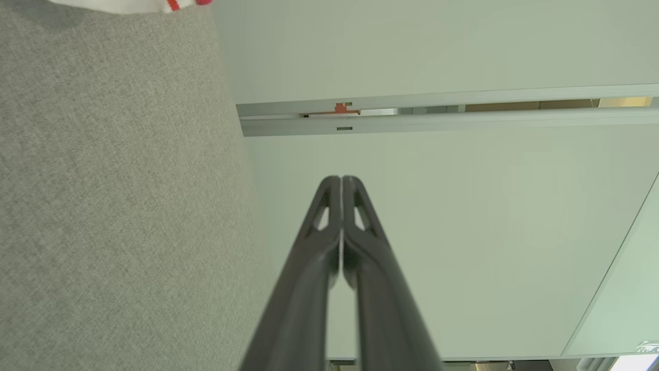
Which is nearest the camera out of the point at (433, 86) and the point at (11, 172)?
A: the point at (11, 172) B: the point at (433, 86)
A
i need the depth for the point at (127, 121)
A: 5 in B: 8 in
B
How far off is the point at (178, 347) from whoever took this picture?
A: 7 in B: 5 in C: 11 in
C
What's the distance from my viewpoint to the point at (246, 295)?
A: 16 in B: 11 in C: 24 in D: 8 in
A
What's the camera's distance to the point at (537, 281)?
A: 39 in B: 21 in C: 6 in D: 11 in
A
